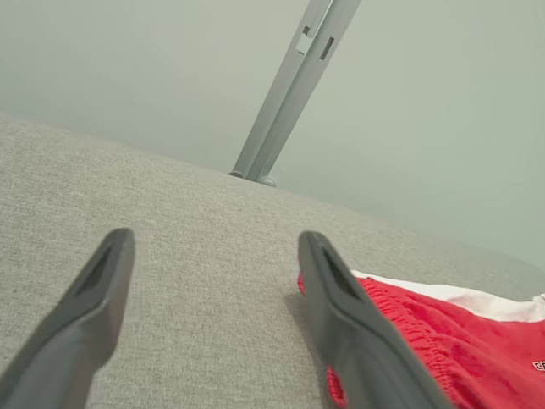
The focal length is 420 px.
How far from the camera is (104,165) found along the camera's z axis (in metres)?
0.326

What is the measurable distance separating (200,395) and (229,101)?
0.559 m

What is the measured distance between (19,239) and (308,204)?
0.990 ft

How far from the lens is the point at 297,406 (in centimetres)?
21.3

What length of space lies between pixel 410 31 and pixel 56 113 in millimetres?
577

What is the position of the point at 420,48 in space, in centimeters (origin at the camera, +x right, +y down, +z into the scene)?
(23.6, -25.3, 72.8)

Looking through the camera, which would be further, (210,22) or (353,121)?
(353,121)

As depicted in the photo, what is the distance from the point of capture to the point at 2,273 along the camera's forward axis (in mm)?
188

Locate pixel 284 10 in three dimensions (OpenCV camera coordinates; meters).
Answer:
(0.016, -0.287, 0.633)

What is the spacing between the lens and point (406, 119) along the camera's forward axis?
794 mm

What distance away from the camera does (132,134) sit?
0.665 m

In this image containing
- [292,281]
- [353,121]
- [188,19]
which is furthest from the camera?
[353,121]

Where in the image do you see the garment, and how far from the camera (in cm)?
(513, 404), 26.5 cm

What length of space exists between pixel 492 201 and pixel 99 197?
89.4cm

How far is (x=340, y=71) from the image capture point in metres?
0.713

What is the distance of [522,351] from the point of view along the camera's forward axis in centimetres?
33.5

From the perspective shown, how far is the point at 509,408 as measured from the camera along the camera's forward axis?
0.865 feet

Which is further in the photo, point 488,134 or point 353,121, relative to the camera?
point 488,134
